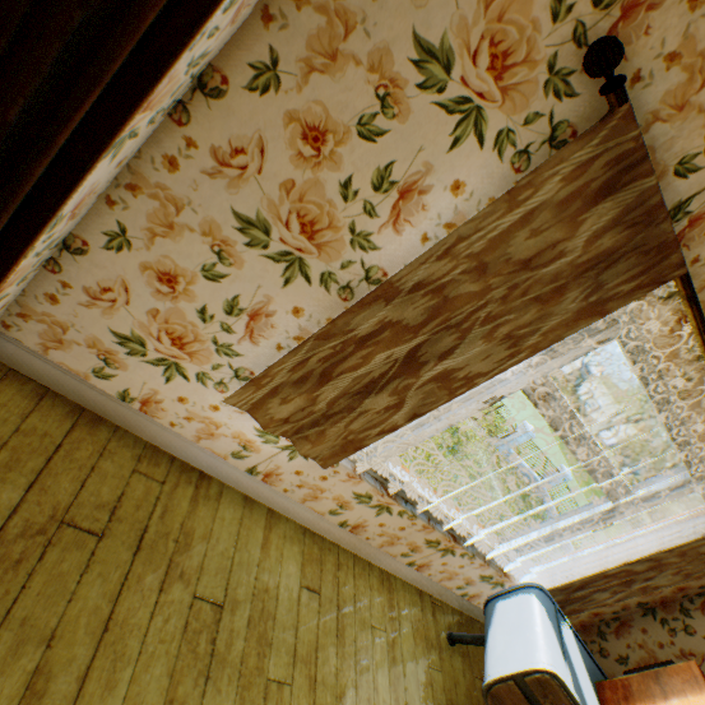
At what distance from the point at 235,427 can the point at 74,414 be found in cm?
74

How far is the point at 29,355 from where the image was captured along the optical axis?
1.89 m

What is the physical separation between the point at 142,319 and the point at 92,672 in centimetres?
136

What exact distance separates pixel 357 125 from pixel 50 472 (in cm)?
189

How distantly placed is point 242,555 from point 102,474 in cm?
87

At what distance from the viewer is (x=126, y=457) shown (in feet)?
6.95

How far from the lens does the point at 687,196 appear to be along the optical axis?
4.83 feet

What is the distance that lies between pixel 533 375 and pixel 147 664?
2160mm

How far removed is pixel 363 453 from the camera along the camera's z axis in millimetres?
2502

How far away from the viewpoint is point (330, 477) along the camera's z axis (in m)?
2.50

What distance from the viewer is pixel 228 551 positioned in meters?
2.27

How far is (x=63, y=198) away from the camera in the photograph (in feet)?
2.57

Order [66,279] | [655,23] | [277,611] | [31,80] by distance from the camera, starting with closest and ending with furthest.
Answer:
[31,80]
[655,23]
[66,279]
[277,611]

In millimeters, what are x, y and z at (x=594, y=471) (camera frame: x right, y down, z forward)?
(1594, 778, 2601)

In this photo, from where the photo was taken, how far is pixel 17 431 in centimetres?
181

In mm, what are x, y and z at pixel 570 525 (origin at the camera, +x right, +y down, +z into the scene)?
(1695, 1344, 3080)

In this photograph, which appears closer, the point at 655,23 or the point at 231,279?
the point at 655,23

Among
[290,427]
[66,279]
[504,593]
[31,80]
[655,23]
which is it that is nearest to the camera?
[31,80]

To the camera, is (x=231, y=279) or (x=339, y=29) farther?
(x=231, y=279)

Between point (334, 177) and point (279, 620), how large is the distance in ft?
7.49

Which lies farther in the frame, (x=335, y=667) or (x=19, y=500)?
(x=335, y=667)

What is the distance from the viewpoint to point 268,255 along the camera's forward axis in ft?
5.30

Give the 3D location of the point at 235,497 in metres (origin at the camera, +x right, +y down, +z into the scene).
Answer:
(-0.70, 0.88, 2.50)
